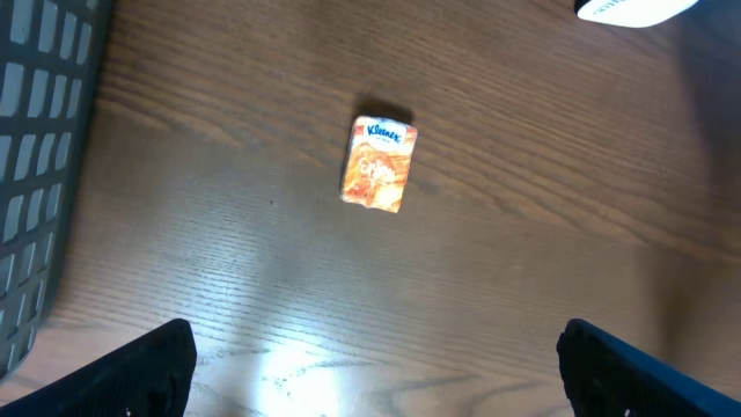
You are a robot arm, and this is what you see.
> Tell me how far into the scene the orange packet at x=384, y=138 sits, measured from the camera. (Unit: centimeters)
approx. 31.1 cm
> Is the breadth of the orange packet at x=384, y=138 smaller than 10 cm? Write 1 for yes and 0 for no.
1
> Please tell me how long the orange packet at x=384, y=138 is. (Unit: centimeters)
approx. 7.5 cm
